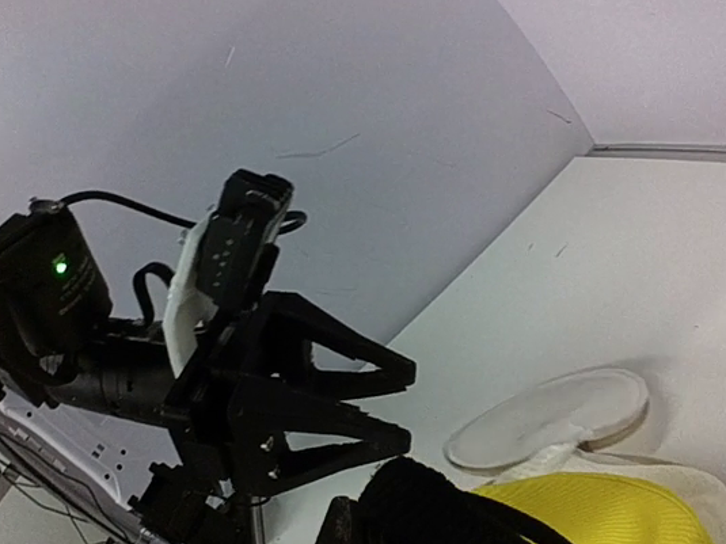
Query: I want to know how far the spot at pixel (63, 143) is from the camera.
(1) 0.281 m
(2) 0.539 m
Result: (2) 0.539 m
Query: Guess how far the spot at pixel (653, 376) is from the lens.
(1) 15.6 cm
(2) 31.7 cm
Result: (2) 31.7 cm
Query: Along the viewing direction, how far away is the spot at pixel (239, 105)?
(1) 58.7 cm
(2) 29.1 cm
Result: (1) 58.7 cm
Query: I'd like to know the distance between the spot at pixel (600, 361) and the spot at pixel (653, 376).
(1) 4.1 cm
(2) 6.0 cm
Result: (2) 6.0 cm
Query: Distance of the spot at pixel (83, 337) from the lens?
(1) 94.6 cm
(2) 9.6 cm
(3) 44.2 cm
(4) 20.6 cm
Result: (4) 20.6 cm
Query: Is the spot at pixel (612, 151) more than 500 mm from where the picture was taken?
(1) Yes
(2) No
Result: (1) Yes
